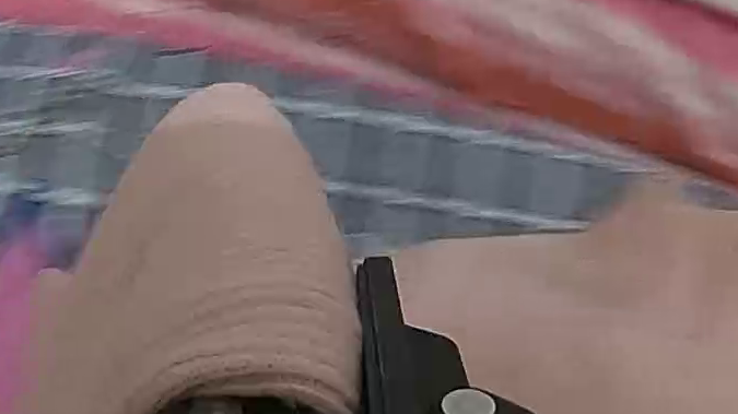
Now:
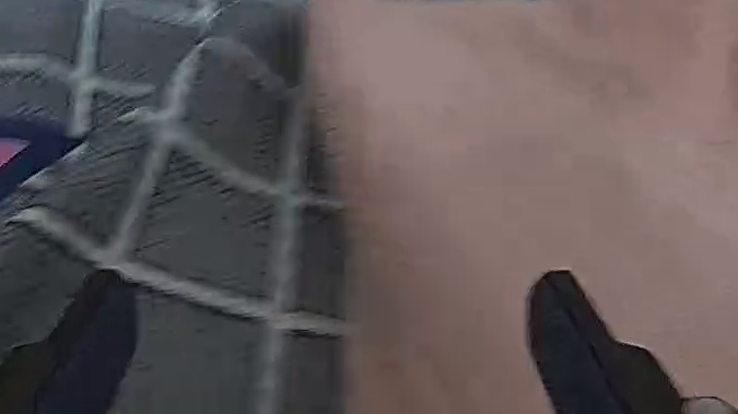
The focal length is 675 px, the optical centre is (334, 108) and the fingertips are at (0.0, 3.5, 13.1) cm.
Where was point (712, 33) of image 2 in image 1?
[691, 250]
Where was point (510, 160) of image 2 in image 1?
[517, 356]
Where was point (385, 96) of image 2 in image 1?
[419, 314]
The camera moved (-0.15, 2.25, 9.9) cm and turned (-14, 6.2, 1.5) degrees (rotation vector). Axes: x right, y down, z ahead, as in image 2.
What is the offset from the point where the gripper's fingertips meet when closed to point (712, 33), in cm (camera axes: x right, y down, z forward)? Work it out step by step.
In image 1: (691, 250)
Lens distortion: significant, but it mostly cancels in the depth
Without the rotation = (691, 250) rotated by (14, -6.2, -1.5) degrees = (598, 72)
Parallax in x = 598 − 712 = -114 px
Pixels from centre = 598 − 334 = 264 px
Depth = (focal length × move right − pixels from centre × move ahead) ÷ parallax = (675 × (-0.15) − 264 × 9.9) ÷ (-114) = (-101.25 − 2613.6) ÷ (-114) = -2714.85 ÷ (-114) = 23.8 cm
Right of the camera ≈ 15.1 cm
Down from the camera ≈ -3.0 cm
From the fingertips = (right, down, depth) − fingertips = (15.1, -3.0, 23.8) − (0.0, 3.5, 13.1) = (15.1, -6.5, 10.7) cm
Between the fingers? no
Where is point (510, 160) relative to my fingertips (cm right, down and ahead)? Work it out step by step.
In image 1: (517, 356)
Lens distortion: too large to triangulate
Depth ≈ 20.1 cm
Right of the camera ≈ 5.4 cm
Down from the camera ≈ 1.6 cm
From the fingertips = (right, down, depth) − fingertips = (5.4, 1.6, 20.1) − (0.0, 3.5, 13.1) = (5.4, -1.9, 7.0) cm
Between the fingers? no
